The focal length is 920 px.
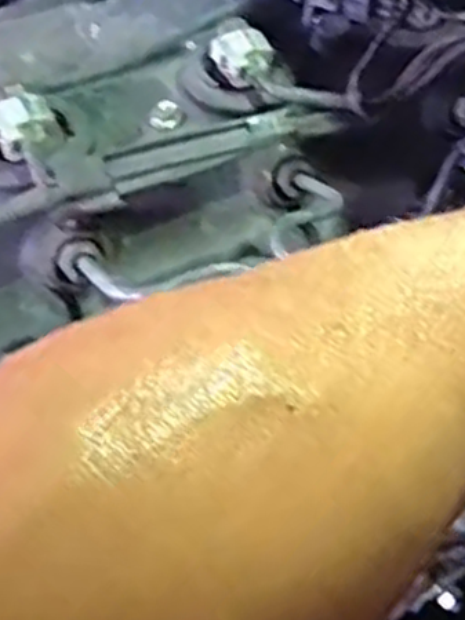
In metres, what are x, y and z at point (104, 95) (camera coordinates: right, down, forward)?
(-0.063, -0.106, 0.453)

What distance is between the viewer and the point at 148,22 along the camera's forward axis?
0.46 m

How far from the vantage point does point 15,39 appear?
467mm

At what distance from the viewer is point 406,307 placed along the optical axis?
0.22 meters

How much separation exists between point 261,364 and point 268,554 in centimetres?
3.7

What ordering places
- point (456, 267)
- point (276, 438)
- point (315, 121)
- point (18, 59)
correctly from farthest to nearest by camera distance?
point (18, 59), point (315, 121), point (456, 267), point (276, 438)

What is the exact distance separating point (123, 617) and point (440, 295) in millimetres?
104

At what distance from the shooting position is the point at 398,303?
8.74 inches

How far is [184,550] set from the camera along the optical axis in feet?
0.58

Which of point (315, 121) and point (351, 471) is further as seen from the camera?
point (315, 121)

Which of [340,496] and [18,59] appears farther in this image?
[18,59]

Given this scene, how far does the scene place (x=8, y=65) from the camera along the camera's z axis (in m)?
0.45

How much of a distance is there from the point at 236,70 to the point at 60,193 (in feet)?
0.34

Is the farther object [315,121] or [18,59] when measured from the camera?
[18,59]

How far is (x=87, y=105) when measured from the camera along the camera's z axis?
447mm

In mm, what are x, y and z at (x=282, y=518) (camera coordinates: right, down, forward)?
(10, 40, 185)

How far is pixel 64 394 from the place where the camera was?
0.606 ft

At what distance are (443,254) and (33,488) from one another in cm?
11.9

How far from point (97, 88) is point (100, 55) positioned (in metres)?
0.02

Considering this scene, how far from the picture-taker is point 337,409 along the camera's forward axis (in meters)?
0.20

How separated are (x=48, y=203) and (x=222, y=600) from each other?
239mm

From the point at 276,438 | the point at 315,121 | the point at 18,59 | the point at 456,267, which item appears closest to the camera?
the point at 276,438

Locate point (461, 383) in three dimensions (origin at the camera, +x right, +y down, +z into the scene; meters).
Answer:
(0.054, 0.017, 0.216)
